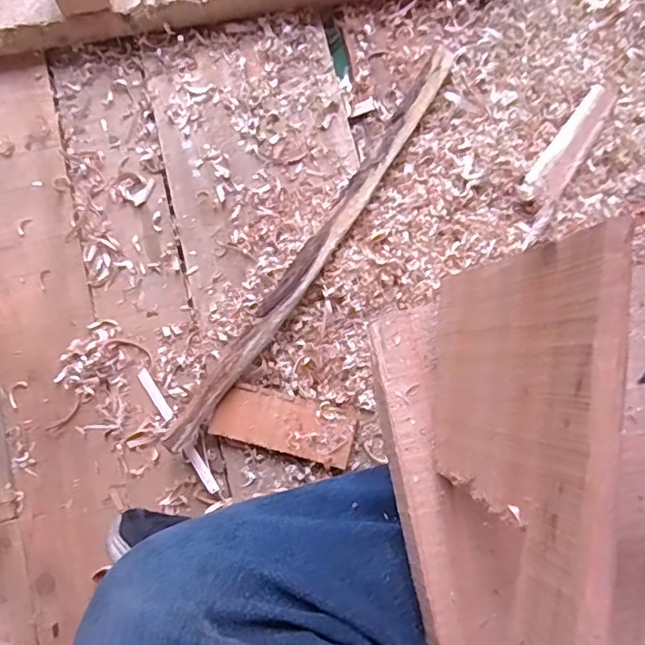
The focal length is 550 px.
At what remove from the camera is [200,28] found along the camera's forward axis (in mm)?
522

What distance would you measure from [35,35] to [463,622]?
0.559 m

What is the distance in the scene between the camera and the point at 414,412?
0.290 m

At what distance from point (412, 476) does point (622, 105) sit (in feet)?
1.436

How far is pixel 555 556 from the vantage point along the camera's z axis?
184 mm

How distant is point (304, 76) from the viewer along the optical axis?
525 millimetres

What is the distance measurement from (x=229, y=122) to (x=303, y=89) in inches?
2.99

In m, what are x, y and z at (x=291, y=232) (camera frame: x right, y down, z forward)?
(-0.028, -0.081, 0.499)

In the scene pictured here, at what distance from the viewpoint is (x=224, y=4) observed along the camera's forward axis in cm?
50.3

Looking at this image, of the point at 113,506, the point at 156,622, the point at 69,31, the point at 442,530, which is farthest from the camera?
the point at 69,31

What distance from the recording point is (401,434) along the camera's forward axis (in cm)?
28.6

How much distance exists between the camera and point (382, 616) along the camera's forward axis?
0.870ft

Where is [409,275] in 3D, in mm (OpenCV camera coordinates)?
(77, -41, 491)

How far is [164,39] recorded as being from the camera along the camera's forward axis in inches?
20.42

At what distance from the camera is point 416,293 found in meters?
0.492

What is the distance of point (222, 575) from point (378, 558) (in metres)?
0.083

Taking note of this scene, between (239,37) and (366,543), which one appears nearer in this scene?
(366,543)

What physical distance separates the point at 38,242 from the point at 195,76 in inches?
8.23

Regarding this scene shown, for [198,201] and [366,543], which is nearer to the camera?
[366,543]

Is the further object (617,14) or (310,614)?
(617,14)

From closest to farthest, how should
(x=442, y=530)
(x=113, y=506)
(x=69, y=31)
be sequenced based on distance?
(x=442, y=530) < (x=113, y=506) < (x=69, y=31)

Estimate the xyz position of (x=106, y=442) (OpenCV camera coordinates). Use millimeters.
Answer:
(-180, 100, 459)

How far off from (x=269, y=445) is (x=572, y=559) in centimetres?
30.6
